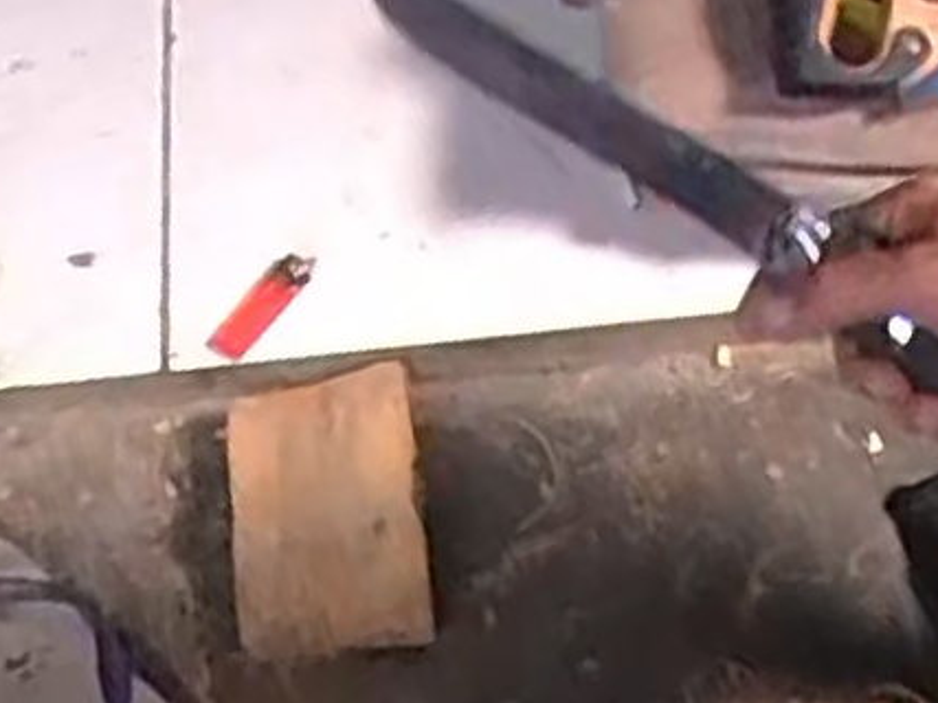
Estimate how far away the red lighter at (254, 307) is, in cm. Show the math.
Edge pixels: (304, 256), (219, 356)
Actual size ≈ 8.5 cm
Size in pixels = √((304 − 219)² + (356 − 256)²) = 131 px
Focal length ≈ 1550 px
Distance from the camera = focal length × actual size ÷ size in pixels = 1550 × 8.5 ÷ 131 = 100.6 cm
